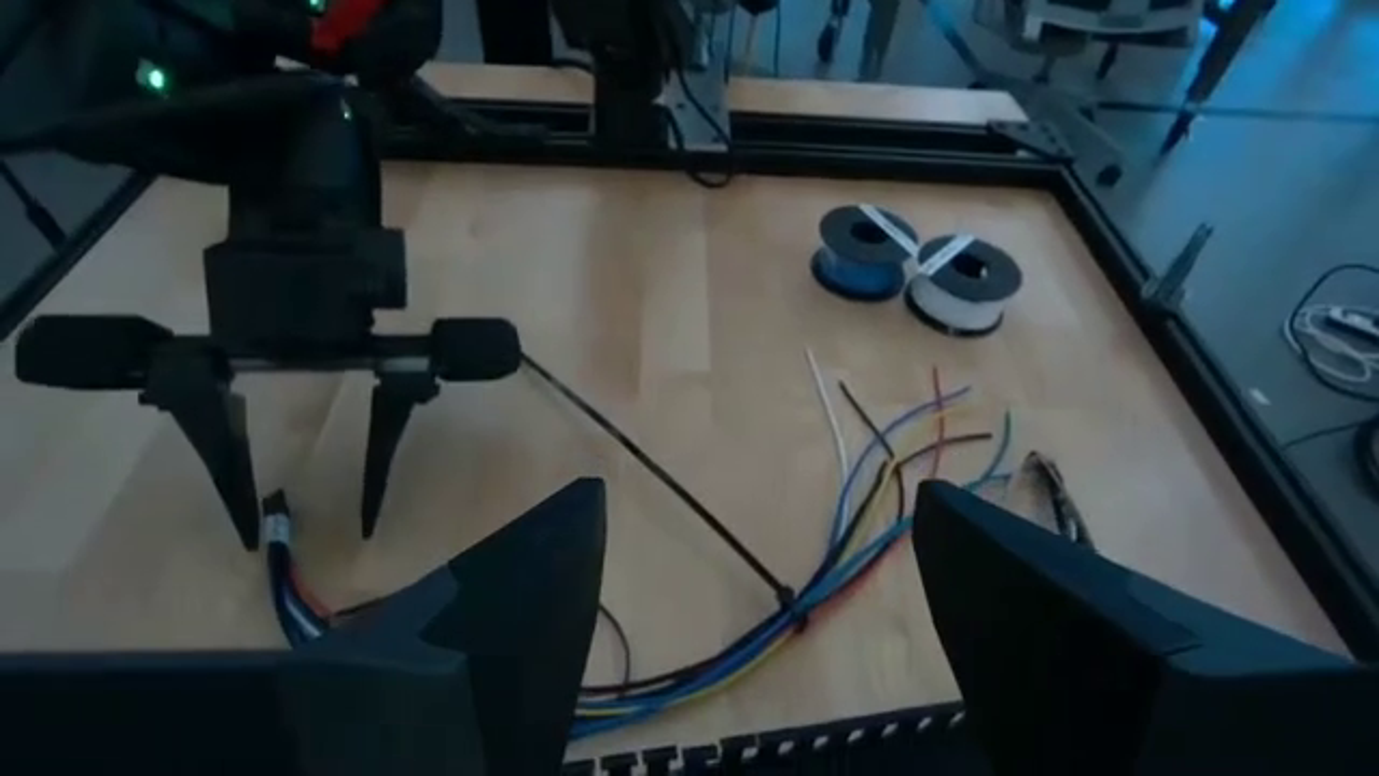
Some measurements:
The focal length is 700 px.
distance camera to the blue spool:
45.9 cm
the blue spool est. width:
5.5 cm
